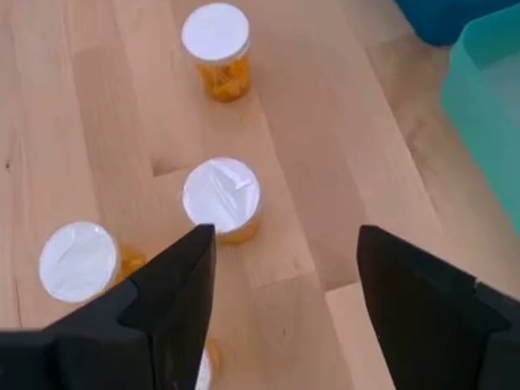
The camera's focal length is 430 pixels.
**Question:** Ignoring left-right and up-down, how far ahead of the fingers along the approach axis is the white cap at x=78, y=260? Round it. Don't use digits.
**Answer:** Eleven centimetres.

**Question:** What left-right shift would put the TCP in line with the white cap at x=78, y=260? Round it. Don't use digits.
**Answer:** Left eleven centimetres.

